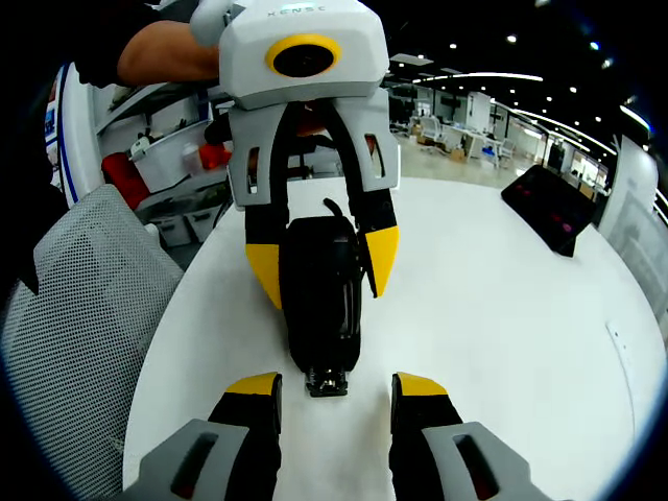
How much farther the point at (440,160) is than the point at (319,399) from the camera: 292 centimeters.
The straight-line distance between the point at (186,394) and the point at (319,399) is 11 centimeters.
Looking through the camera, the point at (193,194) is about 140 centimeters away.
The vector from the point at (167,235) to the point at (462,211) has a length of 176 centimeters.
